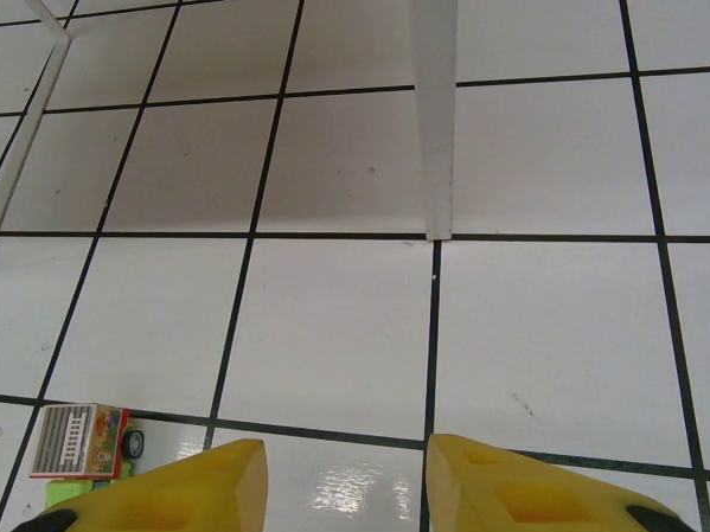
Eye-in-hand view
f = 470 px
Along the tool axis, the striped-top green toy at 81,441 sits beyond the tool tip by 0.074 m.
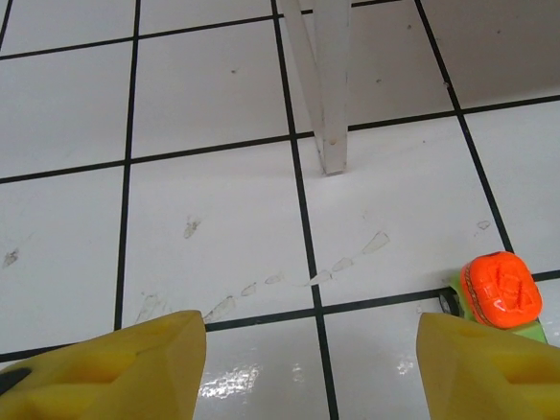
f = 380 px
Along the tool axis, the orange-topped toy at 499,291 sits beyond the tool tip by 0.047 m.
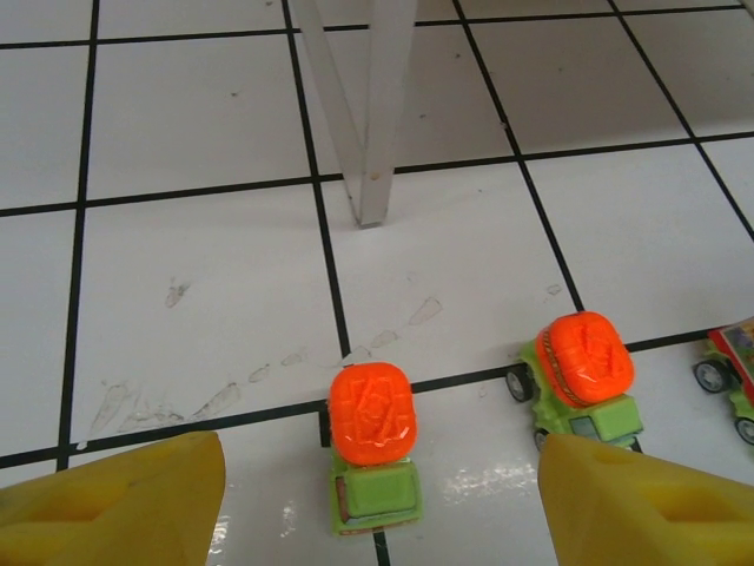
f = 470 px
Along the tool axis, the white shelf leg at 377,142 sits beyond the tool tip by 0.091 m.
